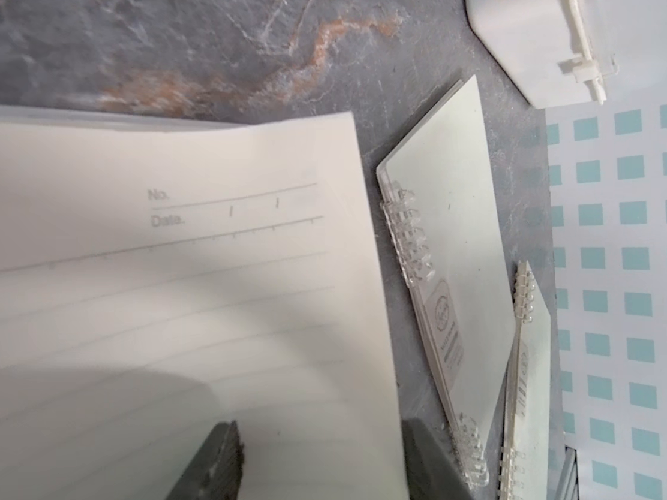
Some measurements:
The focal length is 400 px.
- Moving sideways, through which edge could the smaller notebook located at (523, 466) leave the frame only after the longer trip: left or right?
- Left
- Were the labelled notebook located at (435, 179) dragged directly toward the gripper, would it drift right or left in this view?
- Left
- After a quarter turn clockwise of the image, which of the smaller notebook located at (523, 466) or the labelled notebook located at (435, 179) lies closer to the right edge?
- The labelled notebook
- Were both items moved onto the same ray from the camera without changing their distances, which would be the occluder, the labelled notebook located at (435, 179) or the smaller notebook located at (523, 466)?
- The labelled notebook
